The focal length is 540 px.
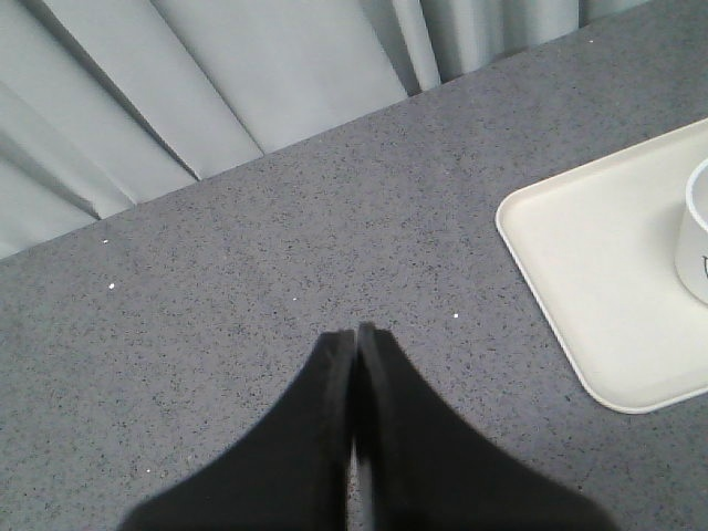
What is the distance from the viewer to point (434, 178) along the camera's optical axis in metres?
0.564

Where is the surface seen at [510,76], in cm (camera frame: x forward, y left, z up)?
(61.8, -17.6, 18.6)

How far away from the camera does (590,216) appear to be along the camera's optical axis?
480mm

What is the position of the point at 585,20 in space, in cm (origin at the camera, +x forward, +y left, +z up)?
(64.3, -27.1, 25.9)

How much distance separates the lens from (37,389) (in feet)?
1.845

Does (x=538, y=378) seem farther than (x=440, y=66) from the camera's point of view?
No

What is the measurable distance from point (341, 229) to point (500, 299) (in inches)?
7.16

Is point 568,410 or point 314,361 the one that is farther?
point 568,410

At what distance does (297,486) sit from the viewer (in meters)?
0.063

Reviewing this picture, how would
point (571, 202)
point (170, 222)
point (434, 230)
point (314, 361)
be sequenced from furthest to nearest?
1. point (170, 222)
2. point (434, 230)
3. point (571, 202)
4. point (314, 361)

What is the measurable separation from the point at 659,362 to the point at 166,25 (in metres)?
0.517

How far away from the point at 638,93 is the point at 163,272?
53.2cm

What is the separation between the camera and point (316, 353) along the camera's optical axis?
0.108 m

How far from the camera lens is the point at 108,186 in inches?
25.88

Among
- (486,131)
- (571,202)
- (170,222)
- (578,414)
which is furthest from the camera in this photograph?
(170,222)

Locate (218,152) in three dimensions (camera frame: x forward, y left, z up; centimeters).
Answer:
(65.0, 16.3, 10.6)

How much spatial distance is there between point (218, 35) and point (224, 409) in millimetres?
369

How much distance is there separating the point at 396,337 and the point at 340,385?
0.385 m

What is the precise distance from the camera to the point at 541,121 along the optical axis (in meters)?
0.564

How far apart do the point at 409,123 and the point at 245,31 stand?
0.204 metres

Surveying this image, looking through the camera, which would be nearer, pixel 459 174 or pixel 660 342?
pixel 660 342

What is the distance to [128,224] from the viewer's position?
0.672m

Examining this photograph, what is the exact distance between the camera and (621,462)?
36.5 cm
